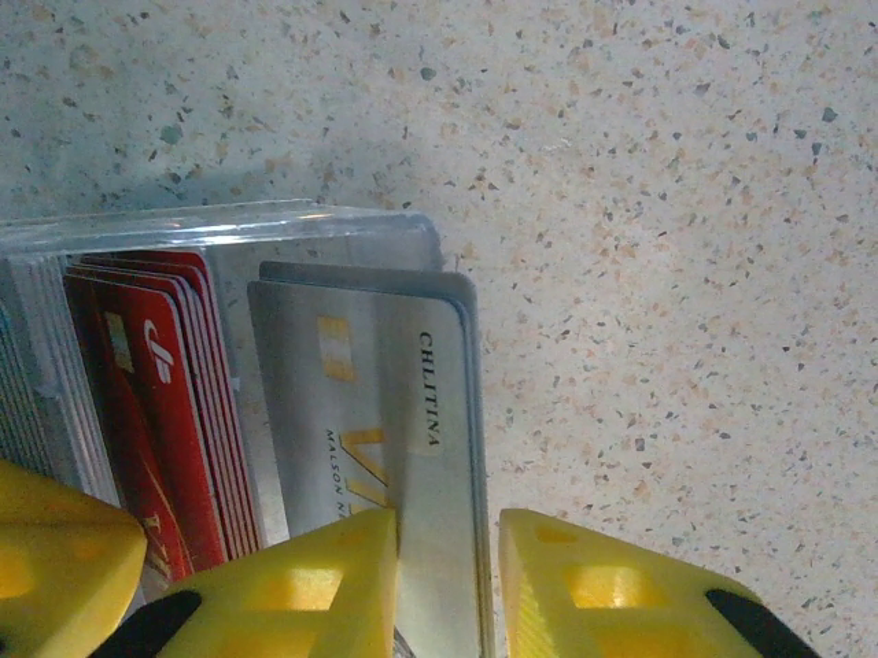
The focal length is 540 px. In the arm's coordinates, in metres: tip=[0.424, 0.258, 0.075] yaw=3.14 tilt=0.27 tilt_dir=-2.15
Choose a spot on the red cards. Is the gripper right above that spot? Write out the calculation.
Red cards: at (151, 411)
Spot straight below the gripper: (448, 533)
Gap right in the image ≈ -0.051 m
Gap up in the image ≈ 0.020 m
Image right, in the arm's axes = (cos(yaw), sin(yaw)) = (cos(3.14), sin(3.14)) = (-1.000, 0.002)
Image up, in the arm's axes = (-sin(yaw), cos(yaw)) = (-0.002, -1.000)
Move = gap right * image right + gap up * image up = -0.051 * (-1.000, 0.002) + 0.020 * (-0.002, -1.000) = (0.051, -0.020) m
Target = tip + move = (0.424, 0.258) + (0.051, -0.020) = (0.475, 0.238) m
Length of the move = sqrt(0.051^2 + (-0.020)^2) = 0.055 m
Lined up (within 0.02 m)? 0.055 >= 0.02, so no
